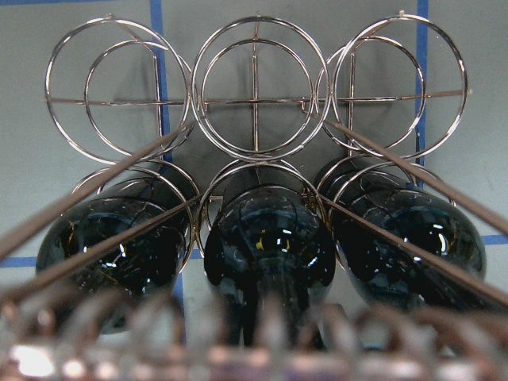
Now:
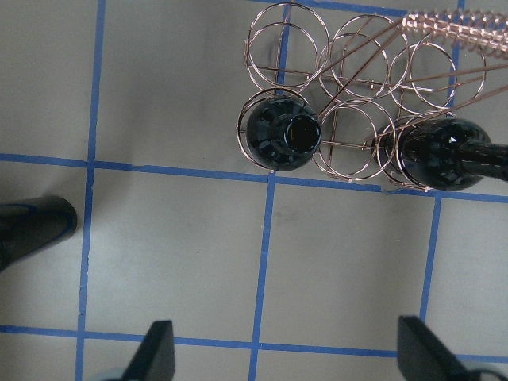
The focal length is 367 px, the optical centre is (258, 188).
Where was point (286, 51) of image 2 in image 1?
[168, 74]
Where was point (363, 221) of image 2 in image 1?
hidden
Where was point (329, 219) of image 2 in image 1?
hidden
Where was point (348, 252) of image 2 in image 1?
hidden
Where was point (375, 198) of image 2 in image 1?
hidden
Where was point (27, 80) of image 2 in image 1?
out of view
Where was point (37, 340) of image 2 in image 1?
out of view
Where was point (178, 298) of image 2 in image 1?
out of view
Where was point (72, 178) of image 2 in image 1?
out of view
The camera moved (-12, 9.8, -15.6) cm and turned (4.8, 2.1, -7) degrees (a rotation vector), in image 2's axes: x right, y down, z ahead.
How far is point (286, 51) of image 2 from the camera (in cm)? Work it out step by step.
In image 1: (168, 74)
Lens distortion: small
Without the rotation = (168, 74) rotated by (-4.8, -2.1, 7) degrees = (168, 95)
Parallax in x = 168 - 286 = -118 px
Pixels from centre = 168 - 258 = -90 px
Depth = (focal length * move right - pixels from centre * move ahead) / parallax = (367 * (-12) - (-90) * (-15.6)) / (-118) = (-4404 - 1404) / (-118) = -5808 / (-118) = 49.2 cm
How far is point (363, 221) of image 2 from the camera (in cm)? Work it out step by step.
In image 1: hidden, so can't triangulate
Depth by eye: about 51.6 cm
